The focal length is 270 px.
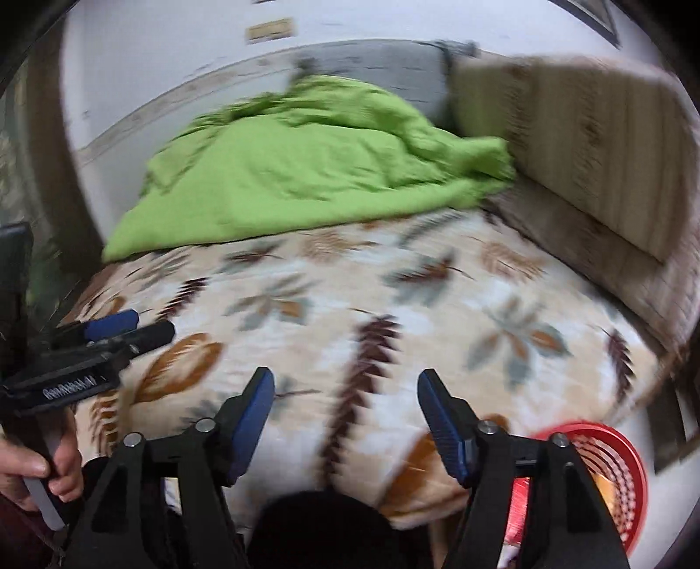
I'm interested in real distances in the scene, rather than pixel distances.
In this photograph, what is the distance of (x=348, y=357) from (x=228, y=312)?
22.5cm

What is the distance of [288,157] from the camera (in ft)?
2.122

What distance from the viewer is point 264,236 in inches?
24.69

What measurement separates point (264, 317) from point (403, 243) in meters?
0.302

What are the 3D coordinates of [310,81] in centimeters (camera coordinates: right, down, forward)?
(-11.1, -70.7, 64.0)

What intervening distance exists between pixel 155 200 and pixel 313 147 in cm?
49.8

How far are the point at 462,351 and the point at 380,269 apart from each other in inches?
8.23

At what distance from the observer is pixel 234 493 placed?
0.196 m

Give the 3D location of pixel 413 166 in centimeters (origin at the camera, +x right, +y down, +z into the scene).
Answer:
(17.4, -35.1, 61.4)

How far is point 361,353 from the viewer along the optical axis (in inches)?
12.25

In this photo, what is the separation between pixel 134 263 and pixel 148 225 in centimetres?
13.0

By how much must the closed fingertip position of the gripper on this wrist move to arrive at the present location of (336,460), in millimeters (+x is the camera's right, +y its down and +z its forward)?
(-9, 111, 91)

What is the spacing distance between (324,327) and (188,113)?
1.036 metres

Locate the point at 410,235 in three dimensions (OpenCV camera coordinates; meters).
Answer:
(0.135, -0.138, 0.535)

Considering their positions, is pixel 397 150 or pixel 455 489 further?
pixel 397 150

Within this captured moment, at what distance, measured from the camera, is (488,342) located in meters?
0.295

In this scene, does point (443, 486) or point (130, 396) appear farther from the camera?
point (130, 396)

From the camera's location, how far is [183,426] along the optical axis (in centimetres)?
24.7

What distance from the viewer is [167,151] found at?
64.1cm

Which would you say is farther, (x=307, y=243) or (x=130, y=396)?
(x=307, y=243)

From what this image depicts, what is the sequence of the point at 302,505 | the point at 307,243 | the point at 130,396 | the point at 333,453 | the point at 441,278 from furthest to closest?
the point at 307,243
the point at 441,278
the point at 130,396
the point at 333,453
the point at 302,505

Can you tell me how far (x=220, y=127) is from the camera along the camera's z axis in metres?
0.641

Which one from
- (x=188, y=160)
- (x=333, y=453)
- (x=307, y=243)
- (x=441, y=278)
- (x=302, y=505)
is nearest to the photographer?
(x=302, y=505)

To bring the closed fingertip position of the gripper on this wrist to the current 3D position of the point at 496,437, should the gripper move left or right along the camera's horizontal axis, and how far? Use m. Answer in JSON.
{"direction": "right", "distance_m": 0.047}

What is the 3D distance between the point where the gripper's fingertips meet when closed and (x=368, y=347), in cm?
19.2

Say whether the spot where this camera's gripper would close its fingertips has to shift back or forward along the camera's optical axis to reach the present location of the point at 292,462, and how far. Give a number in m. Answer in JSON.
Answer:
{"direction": "forward", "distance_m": 0.091}

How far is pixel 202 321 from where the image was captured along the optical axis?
15.74 inches
